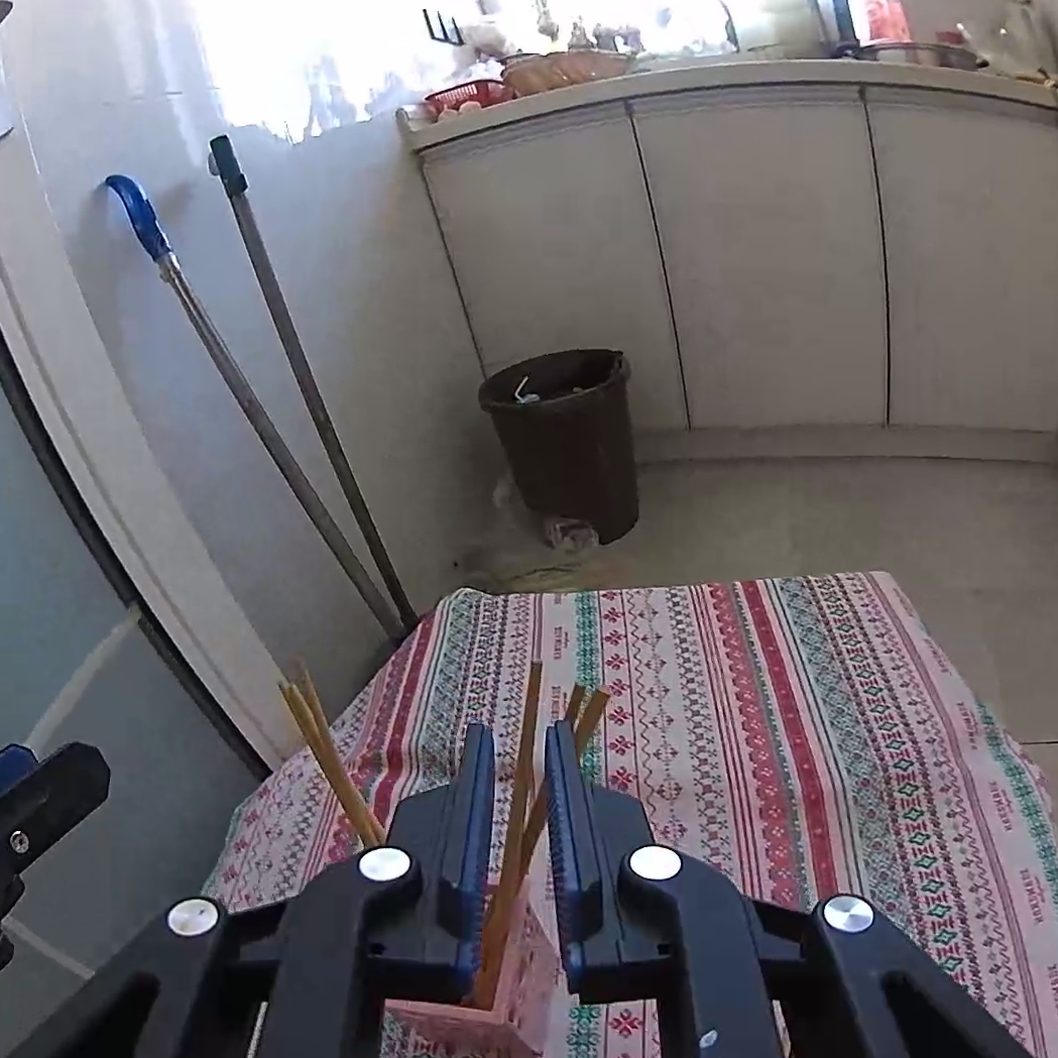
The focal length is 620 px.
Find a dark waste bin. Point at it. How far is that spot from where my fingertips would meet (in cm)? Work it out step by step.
Where the fingertips would meet: pixel (525, 765), depth ≈ 12.9 cm
Dark waste bin: pixel (567, 443), depth ≈ 95.3 cm
Forward = object depth − fingertip depth = 95.3 − 12.9 = 82.4 cm
Right of the fingertips ≈ 7.3 cm
Down from the fingertips ≈ -27.1 cm
Straight-line distance = √(forward² + right² + down²) = √(82.4² + 7.3² + (-27.1)²) = 87.0 cm
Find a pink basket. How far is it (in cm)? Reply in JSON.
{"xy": [533, 979], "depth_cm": 27.5}
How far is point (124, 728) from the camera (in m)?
0.400
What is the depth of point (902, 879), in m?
0.298
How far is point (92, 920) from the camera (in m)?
0.335
